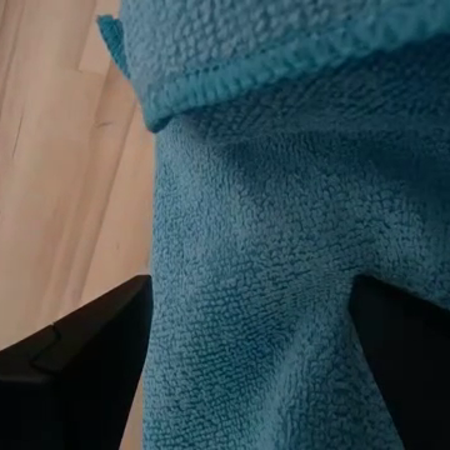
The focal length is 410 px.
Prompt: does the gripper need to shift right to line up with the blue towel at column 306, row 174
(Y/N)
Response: Y.

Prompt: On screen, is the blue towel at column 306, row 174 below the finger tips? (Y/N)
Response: N.

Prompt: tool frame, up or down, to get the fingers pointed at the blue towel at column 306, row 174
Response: Up.

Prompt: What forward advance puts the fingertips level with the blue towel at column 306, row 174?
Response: 0.5 in.

